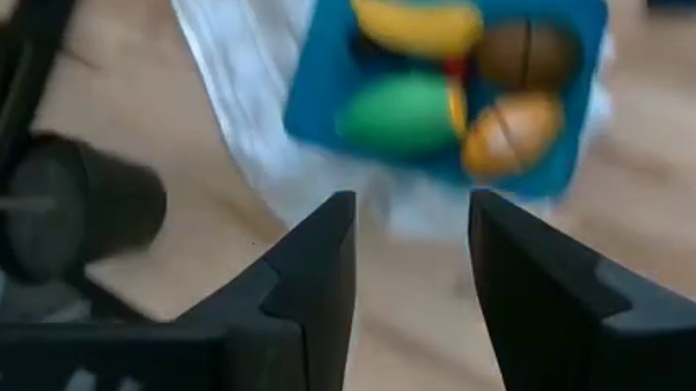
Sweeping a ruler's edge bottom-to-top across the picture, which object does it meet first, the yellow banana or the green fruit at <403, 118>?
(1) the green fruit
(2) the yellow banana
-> (1)
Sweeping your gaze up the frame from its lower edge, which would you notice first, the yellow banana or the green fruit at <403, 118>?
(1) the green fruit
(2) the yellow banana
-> (1)
